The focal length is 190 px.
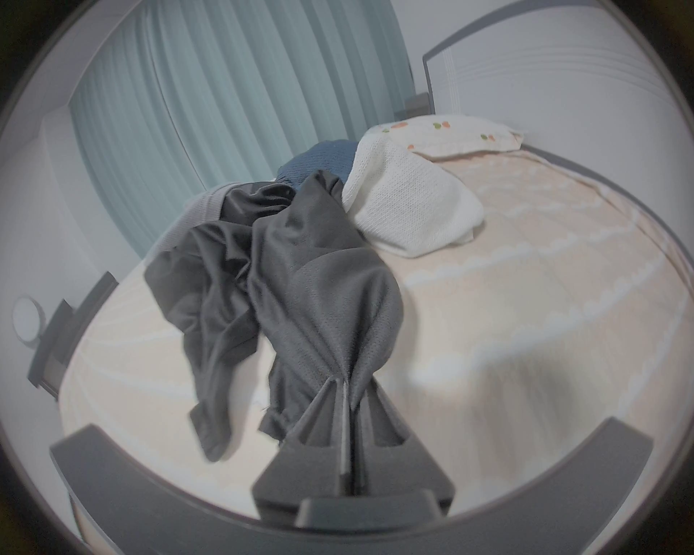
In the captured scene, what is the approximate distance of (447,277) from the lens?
0.143m

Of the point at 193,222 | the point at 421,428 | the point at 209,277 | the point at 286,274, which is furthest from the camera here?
the point at 193,222

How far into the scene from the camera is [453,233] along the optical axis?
0.516 feet

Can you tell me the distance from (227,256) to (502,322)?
24.6cm

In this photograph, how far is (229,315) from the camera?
0.516 ft

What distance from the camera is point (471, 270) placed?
140 millimetres

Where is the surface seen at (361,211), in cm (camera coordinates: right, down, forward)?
(1.4, -6.2, 17.1)

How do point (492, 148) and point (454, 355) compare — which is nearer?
point (454, 355)

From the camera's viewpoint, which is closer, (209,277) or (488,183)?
(209,277)

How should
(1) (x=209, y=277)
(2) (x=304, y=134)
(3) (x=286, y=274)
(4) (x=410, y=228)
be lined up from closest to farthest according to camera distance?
(3) (x=286, y=274), (4) (x=410, y=228), (1) (x=209, y=277), (2) (x=304, y=134)

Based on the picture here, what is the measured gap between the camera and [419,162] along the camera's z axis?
144 millimetres

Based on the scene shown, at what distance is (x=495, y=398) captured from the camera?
73mm

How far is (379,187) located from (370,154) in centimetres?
2.9

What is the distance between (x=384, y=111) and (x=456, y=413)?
1552mm

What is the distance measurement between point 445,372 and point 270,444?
0.116 metres

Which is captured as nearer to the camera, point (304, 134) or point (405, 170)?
point (405, 170)

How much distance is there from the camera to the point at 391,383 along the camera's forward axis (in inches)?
3.96

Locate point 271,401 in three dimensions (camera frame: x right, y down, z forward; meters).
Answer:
(-0.049, 0.081, 0.104)

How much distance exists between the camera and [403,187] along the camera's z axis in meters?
0.147

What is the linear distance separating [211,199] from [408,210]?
25.1 centimetres

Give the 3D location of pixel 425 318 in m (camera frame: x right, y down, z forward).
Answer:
(0.056, 0.029, 0.125)

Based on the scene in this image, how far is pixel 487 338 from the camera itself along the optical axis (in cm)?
9.8

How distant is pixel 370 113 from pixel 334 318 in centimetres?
148.3
